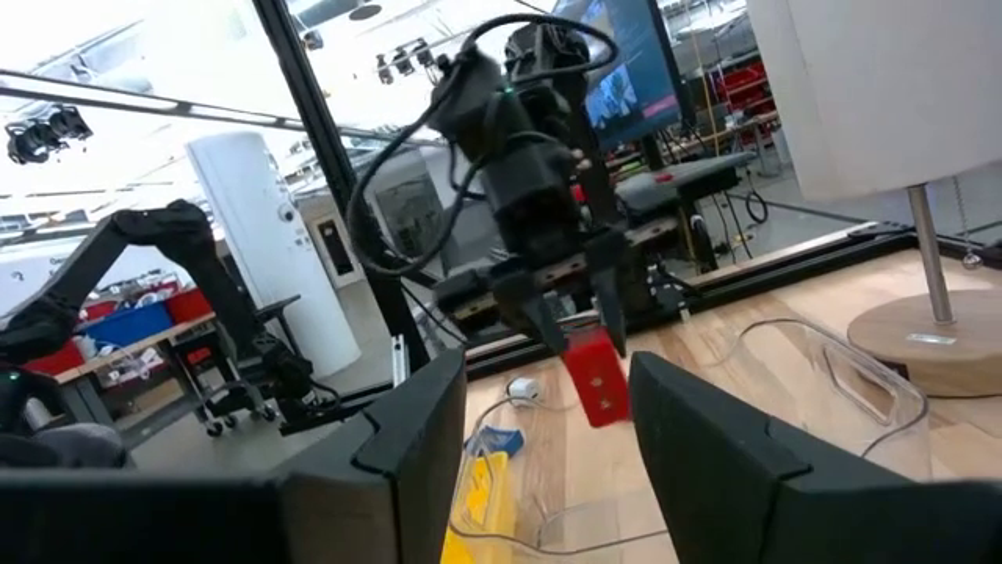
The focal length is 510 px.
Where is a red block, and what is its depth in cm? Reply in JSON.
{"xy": [589, 357], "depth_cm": 28.6}
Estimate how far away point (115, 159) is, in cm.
418.5
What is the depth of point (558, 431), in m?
0.56
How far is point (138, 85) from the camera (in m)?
3.73
